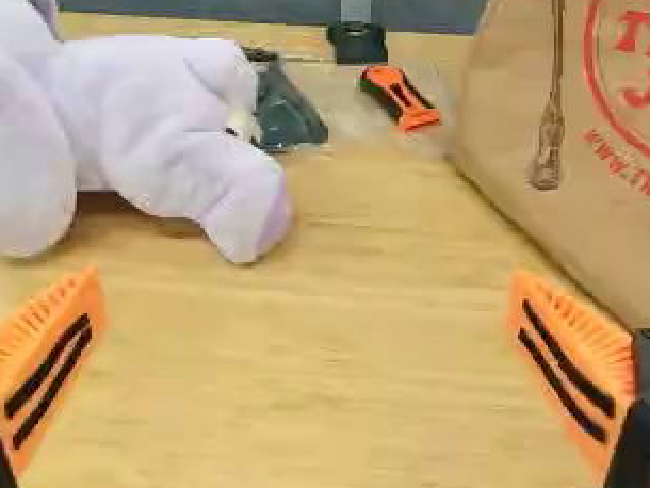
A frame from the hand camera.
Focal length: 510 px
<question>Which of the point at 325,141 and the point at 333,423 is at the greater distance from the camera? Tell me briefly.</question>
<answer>The point at 325,141, I'd say.</answer>
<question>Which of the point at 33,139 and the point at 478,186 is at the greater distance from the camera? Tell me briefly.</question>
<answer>The point at 478,186, I'd say.</answer>
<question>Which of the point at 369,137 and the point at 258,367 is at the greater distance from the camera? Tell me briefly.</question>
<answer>The point at 369,137, I'd say.</answer>
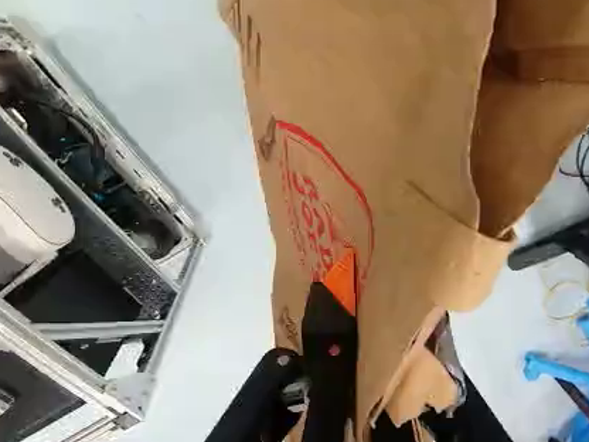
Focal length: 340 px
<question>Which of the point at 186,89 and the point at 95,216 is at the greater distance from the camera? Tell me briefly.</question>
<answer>The point at 186,89, I'd say.</answer>
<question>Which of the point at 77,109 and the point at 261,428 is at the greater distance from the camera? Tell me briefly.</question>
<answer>The point at 77,109, I'd say.</answer>
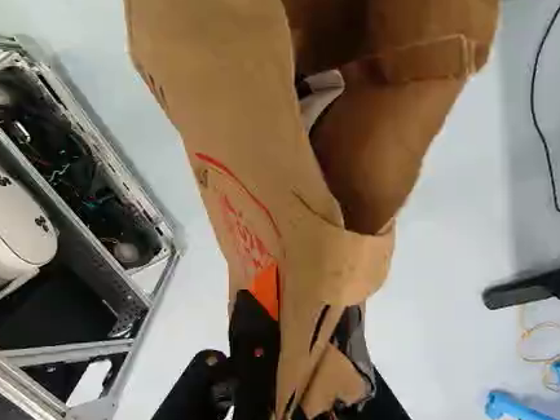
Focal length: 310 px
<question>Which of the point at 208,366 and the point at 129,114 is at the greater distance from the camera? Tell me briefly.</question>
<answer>The point at 129,114, I'd say.</answer>
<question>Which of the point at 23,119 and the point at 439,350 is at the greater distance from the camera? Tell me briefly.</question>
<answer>The point at 439,350, I'd say.</answer>
